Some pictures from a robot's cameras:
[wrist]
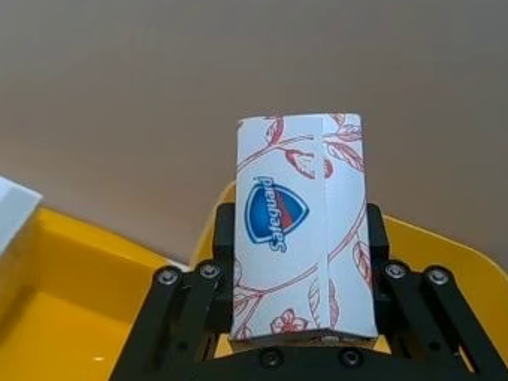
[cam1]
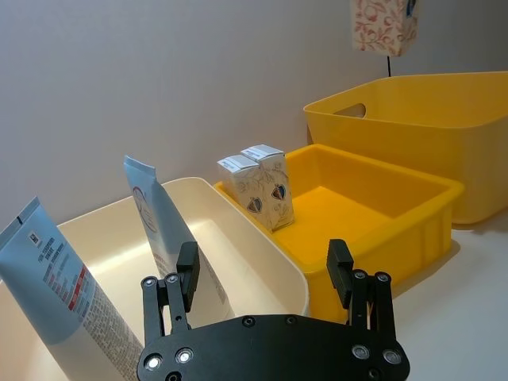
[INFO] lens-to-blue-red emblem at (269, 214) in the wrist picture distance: 15.0 centimetres.
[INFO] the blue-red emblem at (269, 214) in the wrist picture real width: 1.4 centimetres.
